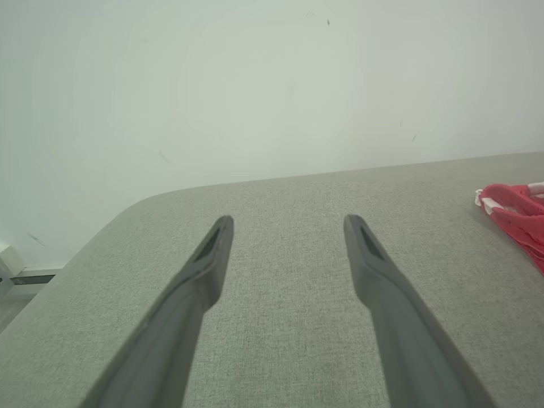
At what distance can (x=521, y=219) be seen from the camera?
24.0 centimetres

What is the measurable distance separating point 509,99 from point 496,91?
3.8cm

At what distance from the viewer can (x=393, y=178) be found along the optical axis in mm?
420

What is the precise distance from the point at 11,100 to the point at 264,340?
0.820 meters

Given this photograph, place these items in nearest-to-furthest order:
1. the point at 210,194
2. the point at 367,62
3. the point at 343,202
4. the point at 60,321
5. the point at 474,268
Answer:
1. the point at 474,268
2. the point at 60,321
3. the point at 343,202
4. the point at 210,194
5. the point at 367,62

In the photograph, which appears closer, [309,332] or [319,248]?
[309,332]

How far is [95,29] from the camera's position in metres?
0.578

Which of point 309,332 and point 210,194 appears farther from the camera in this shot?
point 210,194

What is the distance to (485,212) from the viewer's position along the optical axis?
0.994ft

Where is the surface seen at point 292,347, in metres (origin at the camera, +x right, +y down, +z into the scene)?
(0.016, 0.113, 0.210)

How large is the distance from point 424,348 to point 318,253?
0.768 ft

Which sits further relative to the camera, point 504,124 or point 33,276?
point 33,276

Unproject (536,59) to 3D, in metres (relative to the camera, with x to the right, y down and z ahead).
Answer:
(0.554, -0.305, 0.536)

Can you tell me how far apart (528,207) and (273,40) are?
0.518m

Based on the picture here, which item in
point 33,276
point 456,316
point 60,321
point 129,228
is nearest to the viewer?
point 456,316

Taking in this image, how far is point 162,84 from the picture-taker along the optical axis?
61.5cm

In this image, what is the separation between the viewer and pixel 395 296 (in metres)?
0.072

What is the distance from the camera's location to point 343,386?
181mm

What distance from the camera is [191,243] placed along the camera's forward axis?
0.350m

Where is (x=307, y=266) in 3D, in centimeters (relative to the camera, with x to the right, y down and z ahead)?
(3.6, 6.3, 27.8)

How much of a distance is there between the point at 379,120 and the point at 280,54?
25.7cm

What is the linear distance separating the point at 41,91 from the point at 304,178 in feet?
2.093

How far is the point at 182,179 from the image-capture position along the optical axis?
706mm
